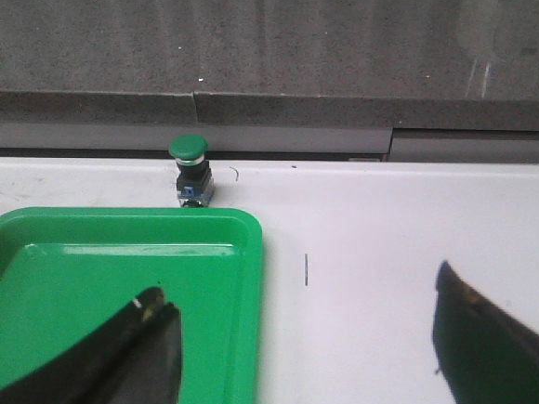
[request] How much more forward travel do the fingers need to be level with the green tray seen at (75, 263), in centimetres?
[reply] Roughly 28.9 centimetres.
[request] How big is the gap between the gripper tips and the green button, in centimetres?
[reply] Around 36.9 centimetres to the green button.
[request] how far left or right do the fingers have to go to be in line with the green tray
[centimetres]
[reply] 21.4 centimetres left, more or less.
